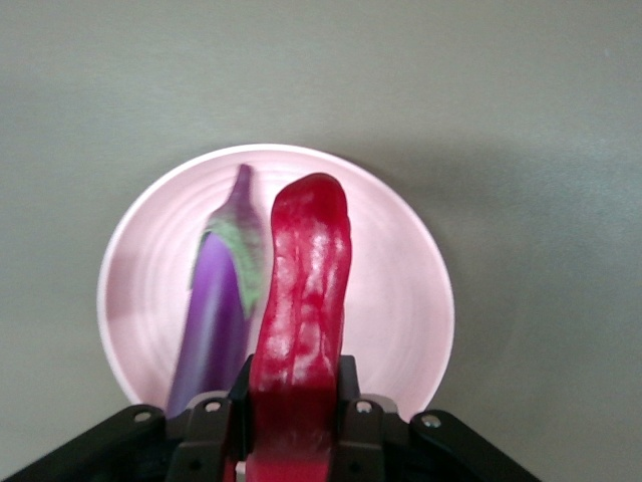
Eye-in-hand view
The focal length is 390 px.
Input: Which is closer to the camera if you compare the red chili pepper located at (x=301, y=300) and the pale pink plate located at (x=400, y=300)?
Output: The red chili pepper
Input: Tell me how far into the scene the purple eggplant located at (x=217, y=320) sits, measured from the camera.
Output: 20.3 cm
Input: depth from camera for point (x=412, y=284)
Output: 22.4 cm
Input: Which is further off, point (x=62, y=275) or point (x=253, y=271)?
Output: Point (x=62, y=275)
